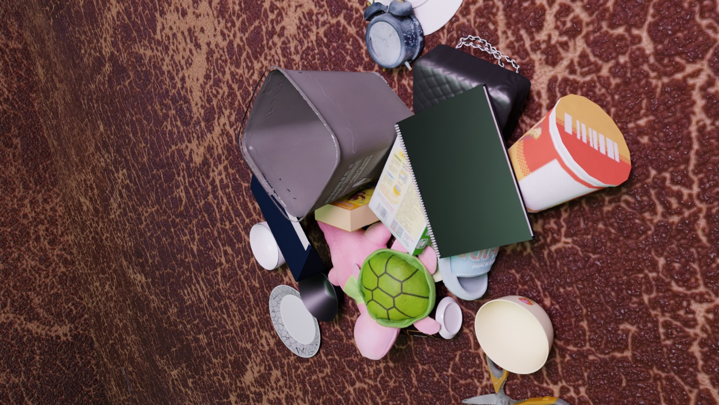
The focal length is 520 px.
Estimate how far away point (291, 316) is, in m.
1.261
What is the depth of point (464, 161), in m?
0.696
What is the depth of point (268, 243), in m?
1.171
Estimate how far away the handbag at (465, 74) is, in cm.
75.0
